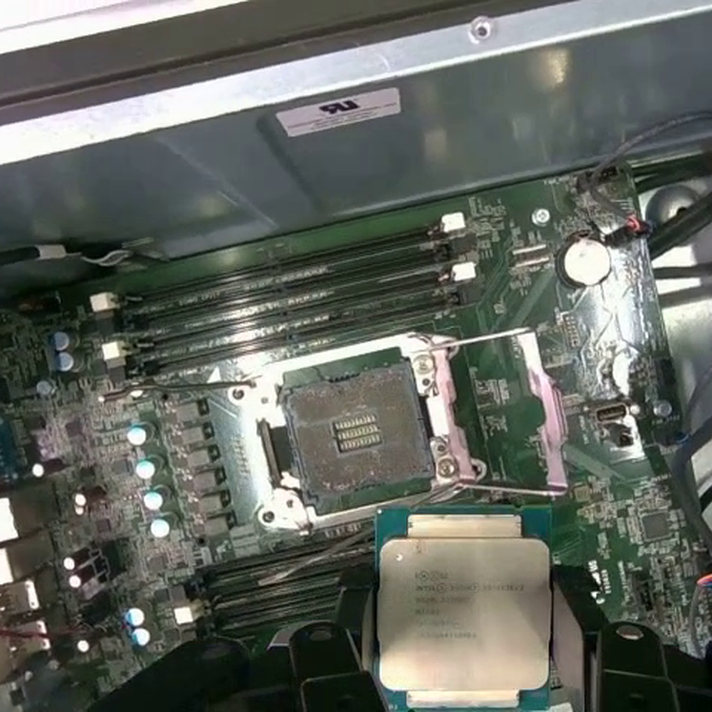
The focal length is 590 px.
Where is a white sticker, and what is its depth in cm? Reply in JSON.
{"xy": [338, 111], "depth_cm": 14.6}
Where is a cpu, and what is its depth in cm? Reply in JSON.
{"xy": [463, 614], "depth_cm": 14.1}
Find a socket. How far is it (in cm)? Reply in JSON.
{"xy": [358, 436], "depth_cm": 25.9}
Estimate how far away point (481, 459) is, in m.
0.264
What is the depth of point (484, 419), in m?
0.263
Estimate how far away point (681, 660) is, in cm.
10.4
